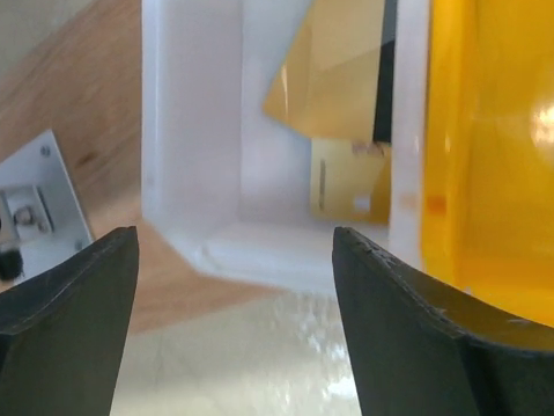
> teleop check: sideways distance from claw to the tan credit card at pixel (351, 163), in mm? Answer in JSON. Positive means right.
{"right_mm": 60}
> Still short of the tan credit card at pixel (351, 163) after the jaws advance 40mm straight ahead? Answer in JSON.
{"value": true}
